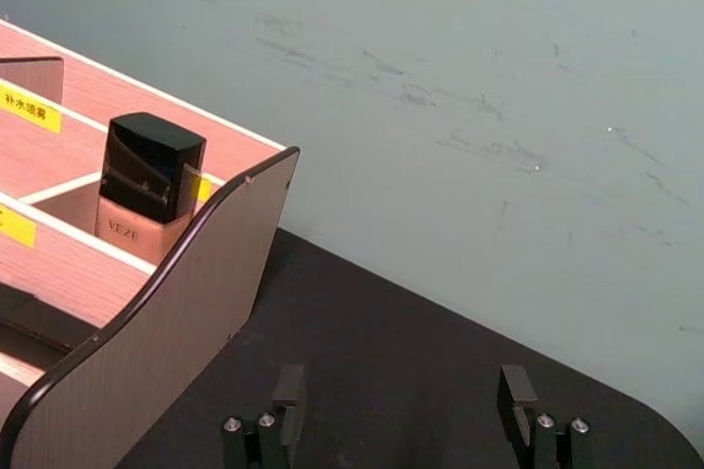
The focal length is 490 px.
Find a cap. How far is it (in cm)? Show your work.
Pixel: (152, 155)
Edge pixels: (144, 214), (160, 118)
Size in pixels = sqrt((160 - 144)^2 + (214 - 118)^2) = 97 px
Real size ≈ 4.7 cm
Depth = focal length * real size / size in pixels = 490 * 4.7 / 97 = 23.7 cm
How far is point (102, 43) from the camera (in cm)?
48.0
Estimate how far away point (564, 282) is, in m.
0.440
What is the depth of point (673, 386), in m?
0.449
